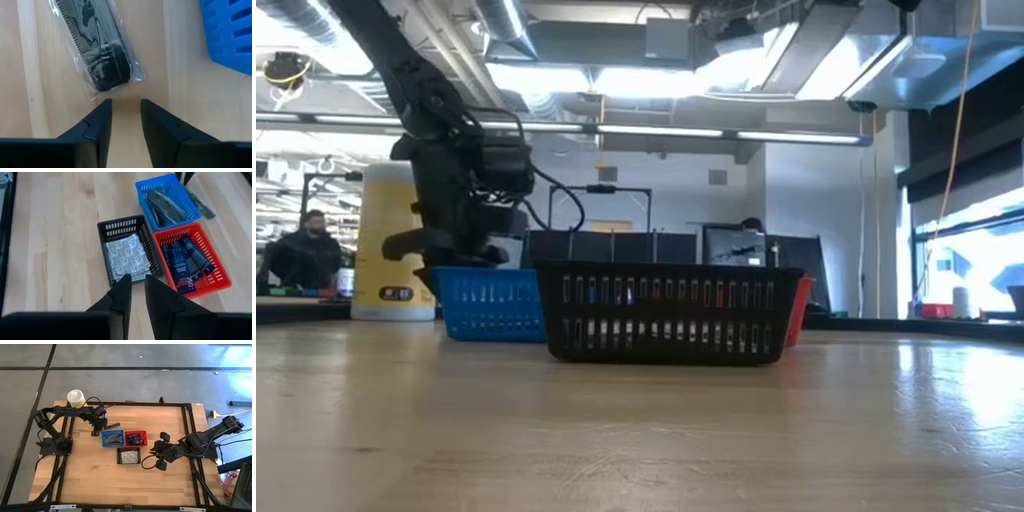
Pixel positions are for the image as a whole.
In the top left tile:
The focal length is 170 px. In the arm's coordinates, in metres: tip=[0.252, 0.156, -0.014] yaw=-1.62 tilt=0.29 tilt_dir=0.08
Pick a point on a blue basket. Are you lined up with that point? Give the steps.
Blue basket: at (237, 29)
Going straight down, the gripper lands at: (126, 106)
Error right in the image ~ 0.046 m
Error up in the image ~ 0.041 m
Image right, in the arm's axes = (cos(yaw), sin(yaw)) = (cos(-1.62), sin(-1.62)) = (-0.049, -0.999)
Image up, in the arm's axes = (-sin(yaw), cos(yaw)) = (0.999, -0.049)
Move = error right * image right + error up * image up = 0.046 * (-0.049, -0.999) + 0.041 * (0.999, -0.049) = (0.039, -0.048) m
Target = tip + move = (0.252, 0.156) + (0.039, -0.048) = (0.291, 0.108) m
Distance to move = sqrt(0.039**2 + (-0.048)**2) = 0.062 m
Lined up (within 0.02 m)? 0.062 >= 0.02, so no
